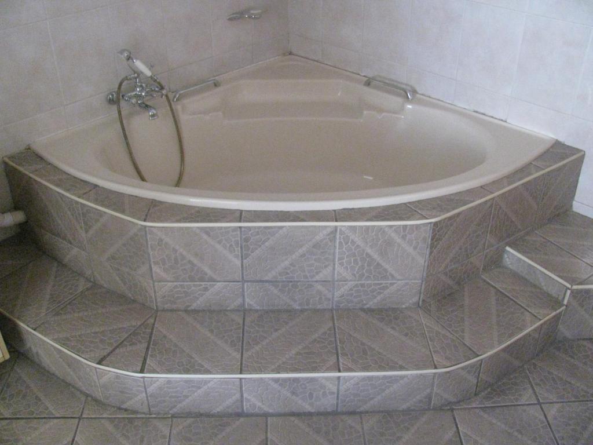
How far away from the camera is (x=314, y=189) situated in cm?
255

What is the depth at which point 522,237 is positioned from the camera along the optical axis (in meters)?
2.10

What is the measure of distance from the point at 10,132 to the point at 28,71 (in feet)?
0.71

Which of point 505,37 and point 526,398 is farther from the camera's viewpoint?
point 505,37

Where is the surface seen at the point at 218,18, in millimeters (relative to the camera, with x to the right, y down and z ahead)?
(-328, -853, 2537)

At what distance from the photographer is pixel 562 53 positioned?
204 cm

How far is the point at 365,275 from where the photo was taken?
5.96 ft

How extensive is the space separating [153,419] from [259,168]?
1.22m

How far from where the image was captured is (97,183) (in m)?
1.91

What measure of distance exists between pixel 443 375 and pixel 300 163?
4.03ft

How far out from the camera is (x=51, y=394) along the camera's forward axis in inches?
71.6

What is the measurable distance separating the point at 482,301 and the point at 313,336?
0.57m

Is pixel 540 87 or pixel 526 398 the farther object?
pixel 540 87

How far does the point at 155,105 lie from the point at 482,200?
131cm

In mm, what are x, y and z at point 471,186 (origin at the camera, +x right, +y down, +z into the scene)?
(544, -111, 1893)

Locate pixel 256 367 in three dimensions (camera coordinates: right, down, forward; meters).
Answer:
(-0.11, 0.41, 1.70)

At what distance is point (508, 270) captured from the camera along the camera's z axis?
2.06 meters

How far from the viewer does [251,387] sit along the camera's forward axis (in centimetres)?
170

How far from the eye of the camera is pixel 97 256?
192cm

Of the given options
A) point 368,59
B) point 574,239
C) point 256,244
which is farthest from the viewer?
point 368,59

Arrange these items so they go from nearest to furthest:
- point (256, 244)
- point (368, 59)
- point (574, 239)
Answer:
point (256, 244), point (574, 239), point (368, 59)

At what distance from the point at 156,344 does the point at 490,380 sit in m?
1.01
